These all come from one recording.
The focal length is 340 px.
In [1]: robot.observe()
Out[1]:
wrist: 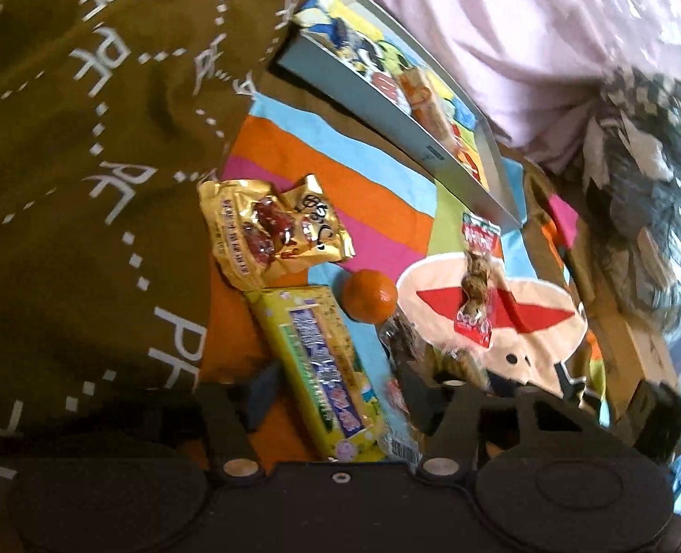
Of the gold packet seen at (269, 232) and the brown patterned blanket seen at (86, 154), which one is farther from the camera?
the gold packet
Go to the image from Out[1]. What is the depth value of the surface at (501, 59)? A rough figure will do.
44 cm
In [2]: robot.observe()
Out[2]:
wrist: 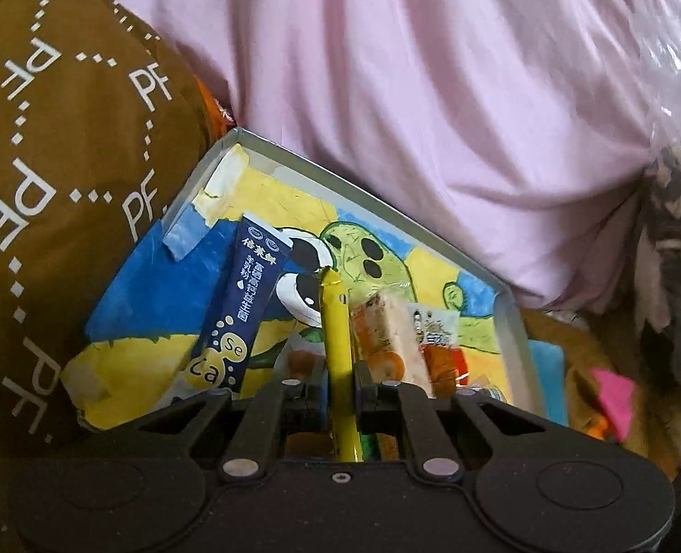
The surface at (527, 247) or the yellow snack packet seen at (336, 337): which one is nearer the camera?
the yellow snack packet seen at (336, 337)
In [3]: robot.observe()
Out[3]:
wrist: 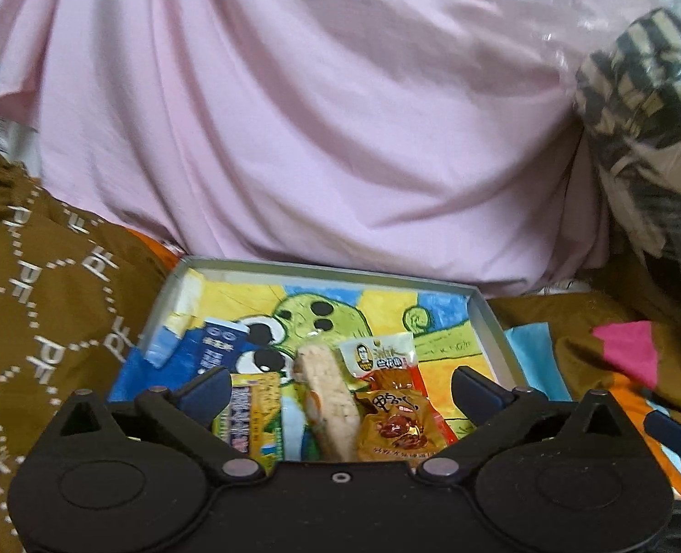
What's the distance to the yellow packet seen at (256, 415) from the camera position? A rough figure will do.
22 cm
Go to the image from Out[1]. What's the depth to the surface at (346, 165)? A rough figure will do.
25 cm
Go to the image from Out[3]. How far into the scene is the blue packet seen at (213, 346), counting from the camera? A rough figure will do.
29 cm
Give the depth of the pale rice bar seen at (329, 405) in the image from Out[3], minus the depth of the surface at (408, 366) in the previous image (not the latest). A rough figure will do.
4 cm
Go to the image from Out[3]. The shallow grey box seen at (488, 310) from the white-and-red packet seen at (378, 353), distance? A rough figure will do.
15 cm
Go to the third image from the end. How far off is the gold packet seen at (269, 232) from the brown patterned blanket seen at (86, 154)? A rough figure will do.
11 cm
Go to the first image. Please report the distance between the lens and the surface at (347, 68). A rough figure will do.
23 cm
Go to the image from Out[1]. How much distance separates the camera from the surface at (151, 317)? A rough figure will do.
10 cm
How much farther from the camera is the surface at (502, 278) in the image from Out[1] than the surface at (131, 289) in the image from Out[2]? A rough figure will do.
23 cm
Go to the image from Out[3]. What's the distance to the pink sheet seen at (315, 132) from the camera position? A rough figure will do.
36 cm
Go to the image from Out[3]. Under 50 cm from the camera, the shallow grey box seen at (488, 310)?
yep
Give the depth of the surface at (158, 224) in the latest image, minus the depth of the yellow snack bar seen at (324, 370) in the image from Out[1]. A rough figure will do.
18 cm
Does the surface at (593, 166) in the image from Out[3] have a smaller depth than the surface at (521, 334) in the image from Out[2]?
nope
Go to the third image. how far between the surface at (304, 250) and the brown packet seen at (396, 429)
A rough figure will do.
22 cm
